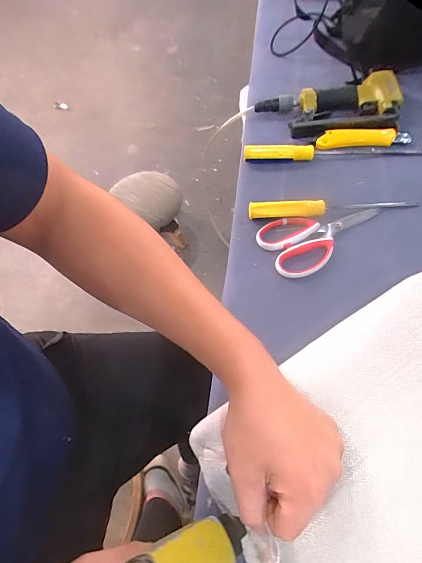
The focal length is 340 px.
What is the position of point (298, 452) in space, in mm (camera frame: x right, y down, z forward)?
(66, 129, 256)

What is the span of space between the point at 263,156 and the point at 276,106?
0.490 ft

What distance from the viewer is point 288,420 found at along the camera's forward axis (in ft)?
0.886

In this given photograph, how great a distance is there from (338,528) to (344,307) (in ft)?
0.845

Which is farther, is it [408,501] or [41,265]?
[41,265]

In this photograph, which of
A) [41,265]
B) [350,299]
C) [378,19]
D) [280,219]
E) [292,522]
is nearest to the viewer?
[292,522]

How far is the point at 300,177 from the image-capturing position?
57.9 cm

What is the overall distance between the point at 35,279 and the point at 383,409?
142.7 cm

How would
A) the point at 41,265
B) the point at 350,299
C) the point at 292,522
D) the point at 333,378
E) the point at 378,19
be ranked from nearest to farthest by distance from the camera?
1. the point at 292,522
2. the point at 333,378
3. the point at 350,299
4. the point at 378,19
5. the point at 41,265

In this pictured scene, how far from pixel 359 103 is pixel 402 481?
620mm

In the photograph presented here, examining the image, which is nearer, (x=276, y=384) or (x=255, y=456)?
(x=255, y=456)

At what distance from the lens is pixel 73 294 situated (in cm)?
144.4

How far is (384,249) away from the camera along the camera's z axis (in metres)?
0.476

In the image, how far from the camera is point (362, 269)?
1.521 feet

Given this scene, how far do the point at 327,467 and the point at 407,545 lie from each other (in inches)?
3.57

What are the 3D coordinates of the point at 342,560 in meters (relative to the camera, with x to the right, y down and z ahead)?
(0.104, 0.221, 0.268)

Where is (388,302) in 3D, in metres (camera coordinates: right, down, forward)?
(0.199, 0.024, 0.381)

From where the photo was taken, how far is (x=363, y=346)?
0.353m

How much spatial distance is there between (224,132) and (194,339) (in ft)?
5.632

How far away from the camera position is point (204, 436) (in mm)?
343

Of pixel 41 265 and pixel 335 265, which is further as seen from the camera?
pixel 41 265

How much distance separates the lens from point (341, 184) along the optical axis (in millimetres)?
547

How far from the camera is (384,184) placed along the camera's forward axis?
537 millimetres
